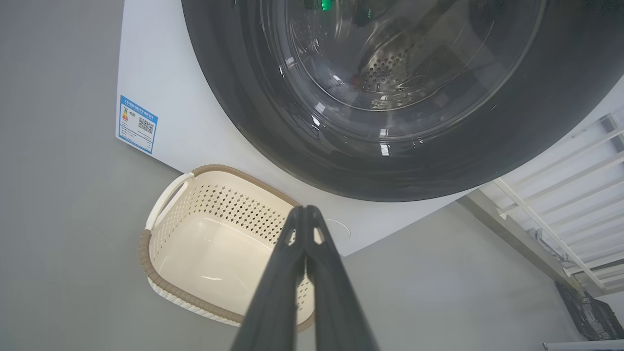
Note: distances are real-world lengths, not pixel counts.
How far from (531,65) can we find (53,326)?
2.125 ft

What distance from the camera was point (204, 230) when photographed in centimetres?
47.2

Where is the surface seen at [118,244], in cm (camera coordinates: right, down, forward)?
(-30.9, 11.9, 37.2)

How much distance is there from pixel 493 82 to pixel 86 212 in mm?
614

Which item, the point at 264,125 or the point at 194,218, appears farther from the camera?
the point at 194,218

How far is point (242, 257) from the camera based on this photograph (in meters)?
0.487

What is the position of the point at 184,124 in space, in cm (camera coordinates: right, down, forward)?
(-21.4, -7.8, 39.5)

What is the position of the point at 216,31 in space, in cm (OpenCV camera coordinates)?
(-10.6, -15.6, 26.2)

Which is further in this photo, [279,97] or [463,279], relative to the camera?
[463,279]

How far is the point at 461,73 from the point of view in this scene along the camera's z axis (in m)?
0.297

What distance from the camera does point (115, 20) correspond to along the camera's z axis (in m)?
0.613

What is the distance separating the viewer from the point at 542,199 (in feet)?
4.210

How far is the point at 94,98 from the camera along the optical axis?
1.579 feet

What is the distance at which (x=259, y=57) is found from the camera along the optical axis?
28.9 centimetres

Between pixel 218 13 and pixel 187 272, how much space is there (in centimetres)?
40.2

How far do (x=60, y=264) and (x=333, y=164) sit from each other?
41.3 centimetres

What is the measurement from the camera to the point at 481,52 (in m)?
0.271

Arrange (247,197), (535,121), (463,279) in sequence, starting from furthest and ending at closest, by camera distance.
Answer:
(463,279) > (247,197) > (535,121)

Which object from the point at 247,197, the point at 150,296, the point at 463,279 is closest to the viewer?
the point at 150,296

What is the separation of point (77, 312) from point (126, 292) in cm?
5.9

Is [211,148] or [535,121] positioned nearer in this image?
[535,121]

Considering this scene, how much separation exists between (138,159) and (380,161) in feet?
1.524

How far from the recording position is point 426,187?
352 mm
